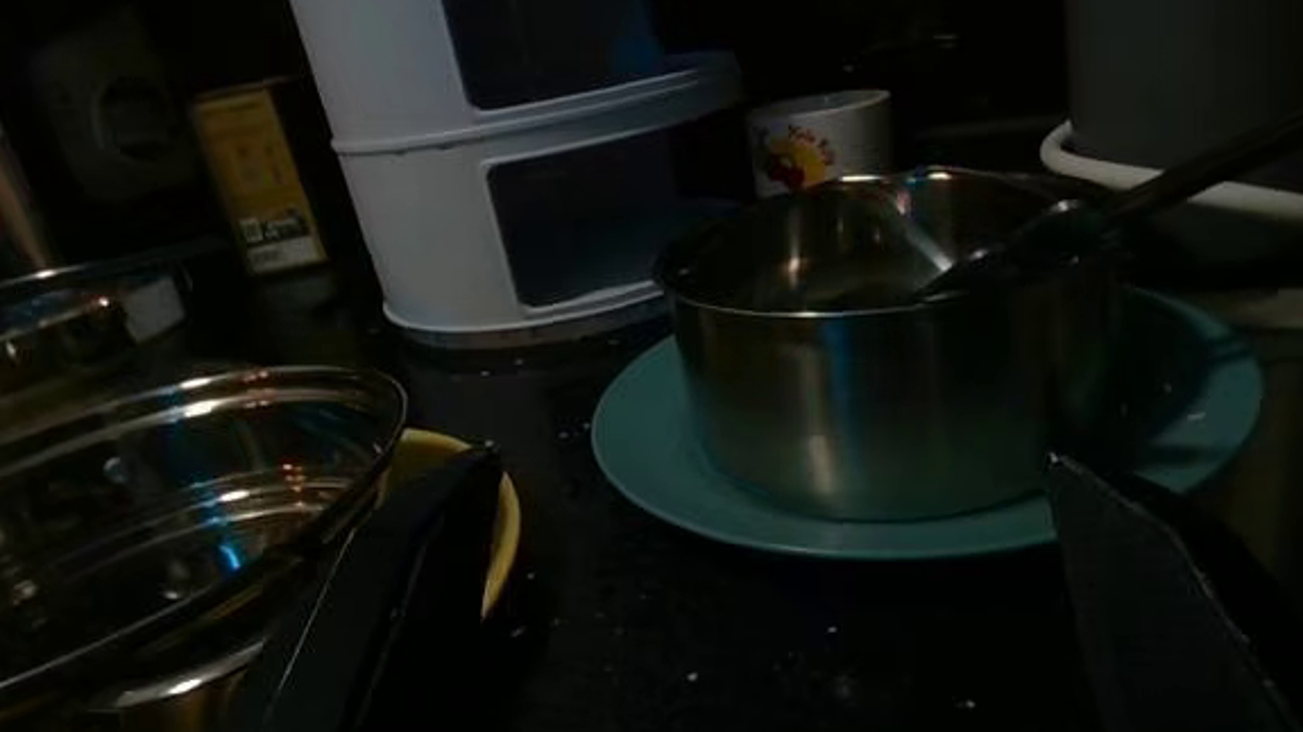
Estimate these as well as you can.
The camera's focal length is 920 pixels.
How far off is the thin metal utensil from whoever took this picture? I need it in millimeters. 250 millimeters
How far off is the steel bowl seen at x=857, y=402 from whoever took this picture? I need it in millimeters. 248 millimeters
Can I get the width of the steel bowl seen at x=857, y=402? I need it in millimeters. 132 millimeters
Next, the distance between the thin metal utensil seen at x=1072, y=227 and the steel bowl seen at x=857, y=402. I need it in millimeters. 76 millimeters
